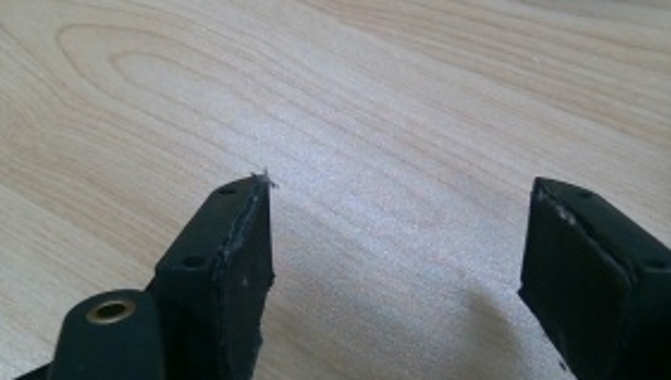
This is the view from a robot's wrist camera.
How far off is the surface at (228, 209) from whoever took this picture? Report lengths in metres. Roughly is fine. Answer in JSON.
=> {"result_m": 0.08}
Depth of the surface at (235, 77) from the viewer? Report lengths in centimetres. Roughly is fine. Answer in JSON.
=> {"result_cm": 15}
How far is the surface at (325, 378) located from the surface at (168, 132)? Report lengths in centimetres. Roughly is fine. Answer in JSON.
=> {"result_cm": 8}
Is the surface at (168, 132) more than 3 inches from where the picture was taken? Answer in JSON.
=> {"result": true}
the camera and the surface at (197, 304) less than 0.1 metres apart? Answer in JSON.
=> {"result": true}
